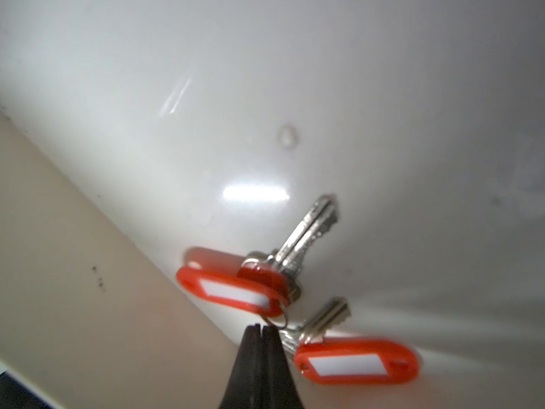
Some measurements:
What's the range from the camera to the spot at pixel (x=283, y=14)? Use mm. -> 47 mm
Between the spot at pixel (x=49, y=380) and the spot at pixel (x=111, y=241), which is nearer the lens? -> The spot at pixel (x=49, y=380)
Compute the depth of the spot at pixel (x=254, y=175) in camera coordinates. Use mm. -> 67 mm
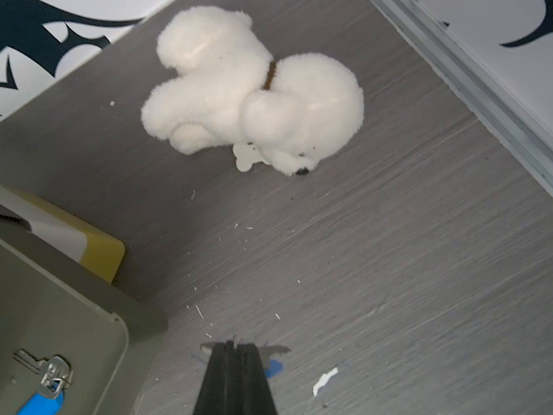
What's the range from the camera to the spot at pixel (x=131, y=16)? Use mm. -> 489 mm
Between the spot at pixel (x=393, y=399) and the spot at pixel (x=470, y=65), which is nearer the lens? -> The spot at pixel (x=393, y=399)
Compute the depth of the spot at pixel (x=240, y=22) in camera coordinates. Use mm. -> 310 mm
